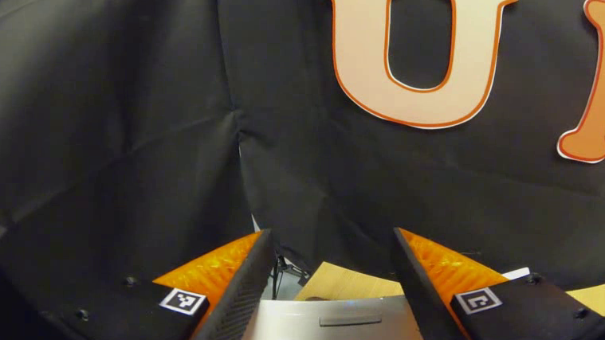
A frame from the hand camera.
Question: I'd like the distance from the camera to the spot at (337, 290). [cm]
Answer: 52.1 cm.

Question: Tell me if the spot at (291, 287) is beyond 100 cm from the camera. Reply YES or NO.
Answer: YES.

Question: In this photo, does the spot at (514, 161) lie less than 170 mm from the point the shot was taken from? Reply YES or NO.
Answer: NO.

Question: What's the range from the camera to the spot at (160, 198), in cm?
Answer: 54.4 cm.

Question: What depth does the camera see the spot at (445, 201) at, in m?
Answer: 0.448 m.

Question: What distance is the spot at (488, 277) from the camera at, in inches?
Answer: 3.1 in.

